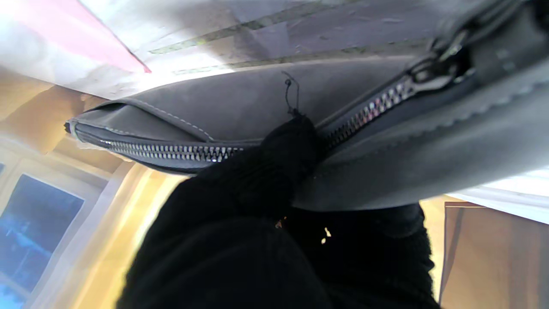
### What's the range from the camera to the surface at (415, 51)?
The surface at (415, 51) lies at roughly 15.8cm from the camera.

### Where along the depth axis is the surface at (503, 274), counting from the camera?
Looking through the camera, the surface at (503, 274) is about 41.8cm away.

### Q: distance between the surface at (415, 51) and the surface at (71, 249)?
distance from the surface at (415, 51) to the surface at (71, 249) is roughly 70.0cm

